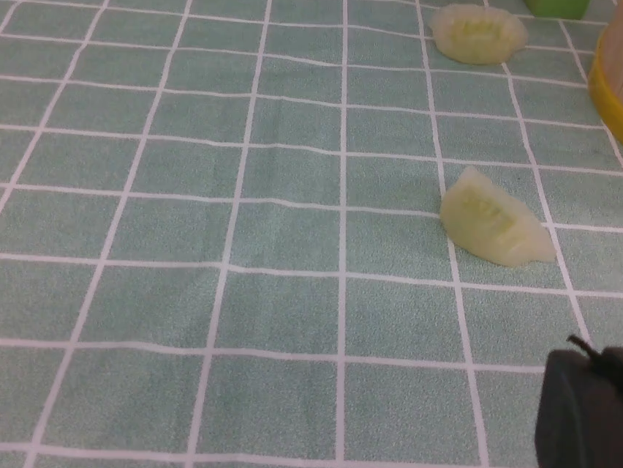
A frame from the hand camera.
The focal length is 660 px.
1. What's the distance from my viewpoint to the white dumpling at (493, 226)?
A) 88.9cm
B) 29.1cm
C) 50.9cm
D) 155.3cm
B
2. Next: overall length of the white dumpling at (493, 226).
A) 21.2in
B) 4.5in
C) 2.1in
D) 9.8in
C
